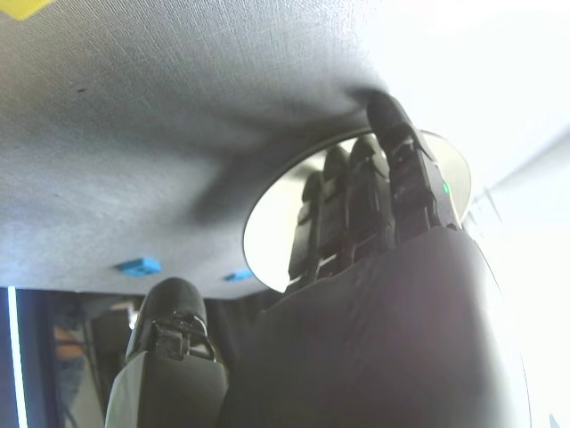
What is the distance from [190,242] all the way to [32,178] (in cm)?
14.7

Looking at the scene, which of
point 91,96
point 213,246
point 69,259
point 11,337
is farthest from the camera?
point 11,337

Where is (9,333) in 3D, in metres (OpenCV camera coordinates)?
(-0.432, 0.154, 0.415)

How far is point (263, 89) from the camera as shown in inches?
4.74

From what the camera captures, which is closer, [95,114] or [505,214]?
[95,114]

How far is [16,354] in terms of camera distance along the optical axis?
1.367 ft

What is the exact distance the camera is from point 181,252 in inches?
11.59

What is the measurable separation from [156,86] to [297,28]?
0.054m

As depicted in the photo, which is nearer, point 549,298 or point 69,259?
point 69,259

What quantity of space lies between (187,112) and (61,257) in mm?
184

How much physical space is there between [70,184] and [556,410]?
859 millimetres

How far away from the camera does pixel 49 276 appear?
0.252m

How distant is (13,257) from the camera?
0.198 metres

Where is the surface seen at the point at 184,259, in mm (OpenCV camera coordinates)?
(-131, 35, 320)

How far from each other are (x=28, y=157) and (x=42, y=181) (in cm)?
2.0

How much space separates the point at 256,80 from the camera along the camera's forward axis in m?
0.115

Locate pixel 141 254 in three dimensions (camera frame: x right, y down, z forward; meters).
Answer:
(-0.149, 0.025, 0.267)

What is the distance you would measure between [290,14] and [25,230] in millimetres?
190

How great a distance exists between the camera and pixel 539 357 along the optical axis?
0.576 m

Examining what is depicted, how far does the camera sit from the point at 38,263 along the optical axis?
22.0 cm

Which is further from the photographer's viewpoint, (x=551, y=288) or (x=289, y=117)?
(x=551, y=288)

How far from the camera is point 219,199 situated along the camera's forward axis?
20.5 cm

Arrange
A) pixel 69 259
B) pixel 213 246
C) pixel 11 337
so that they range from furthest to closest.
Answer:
pixel 11 337 → pixel 213 246 → pixel 69 259
